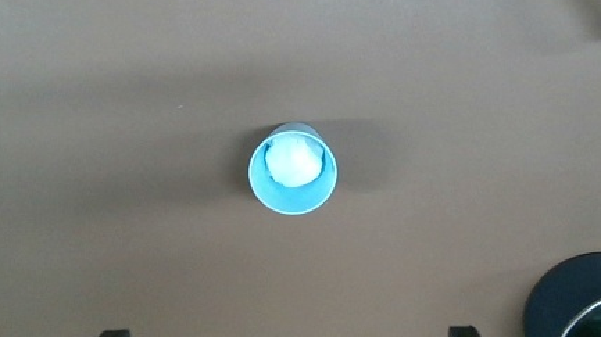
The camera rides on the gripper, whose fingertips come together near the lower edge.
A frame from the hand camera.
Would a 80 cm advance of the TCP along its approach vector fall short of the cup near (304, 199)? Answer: no
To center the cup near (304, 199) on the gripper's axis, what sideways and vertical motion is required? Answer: 0.8 cm left, 3.5 cm down
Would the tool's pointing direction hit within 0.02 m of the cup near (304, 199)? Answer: no
